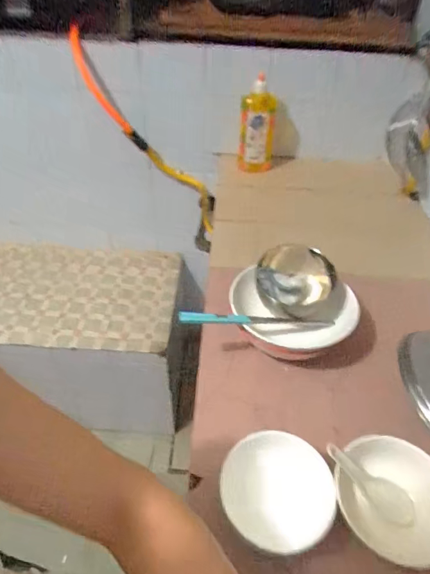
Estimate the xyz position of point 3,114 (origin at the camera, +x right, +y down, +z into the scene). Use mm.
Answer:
(-594, -484, 1139)

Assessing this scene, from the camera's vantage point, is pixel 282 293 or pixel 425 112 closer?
pixel 282 293

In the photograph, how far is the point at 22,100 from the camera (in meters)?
1.05

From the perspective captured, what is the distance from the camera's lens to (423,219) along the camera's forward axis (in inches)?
37.68

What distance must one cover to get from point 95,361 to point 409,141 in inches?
34.48

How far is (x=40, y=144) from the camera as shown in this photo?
111.0 cm

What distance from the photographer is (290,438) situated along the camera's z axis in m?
0.44

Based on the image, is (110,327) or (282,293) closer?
(282,293)

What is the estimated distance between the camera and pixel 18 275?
1.21 metres

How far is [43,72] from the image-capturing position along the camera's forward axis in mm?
925

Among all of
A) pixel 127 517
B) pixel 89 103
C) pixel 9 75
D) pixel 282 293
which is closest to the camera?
pixel 127 517

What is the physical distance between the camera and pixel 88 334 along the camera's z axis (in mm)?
1074

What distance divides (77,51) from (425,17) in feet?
2.79

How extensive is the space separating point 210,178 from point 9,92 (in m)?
0.57

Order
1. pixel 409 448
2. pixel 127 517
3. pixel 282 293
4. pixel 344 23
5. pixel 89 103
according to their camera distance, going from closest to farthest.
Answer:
pixel 127 517 < pixel 409 448 < pixel 282 293 < pixel 344 23 < pixel 89 103

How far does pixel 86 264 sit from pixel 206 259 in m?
0.38

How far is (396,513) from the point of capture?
42.7 cm

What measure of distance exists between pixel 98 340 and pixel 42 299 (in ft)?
0.77

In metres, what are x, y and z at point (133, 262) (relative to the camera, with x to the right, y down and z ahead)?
(-0.255, -0.075, 1.272)

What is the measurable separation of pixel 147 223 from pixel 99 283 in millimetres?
231

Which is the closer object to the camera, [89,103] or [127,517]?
[127,517]

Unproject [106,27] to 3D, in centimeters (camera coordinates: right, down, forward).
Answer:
(-23.3, -55.5, 87.0)

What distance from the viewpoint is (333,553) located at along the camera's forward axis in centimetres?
42.3
